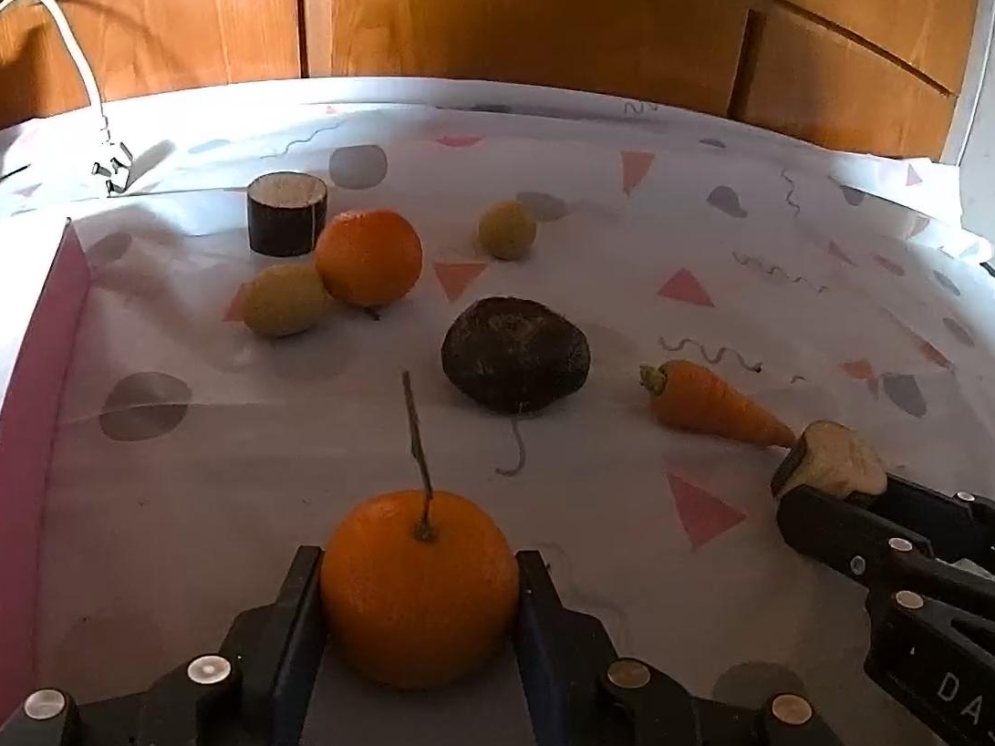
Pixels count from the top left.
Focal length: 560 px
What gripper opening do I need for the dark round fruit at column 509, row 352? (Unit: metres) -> roughly 0.041 m
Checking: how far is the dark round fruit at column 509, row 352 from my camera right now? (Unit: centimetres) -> roughly 15.9 cm
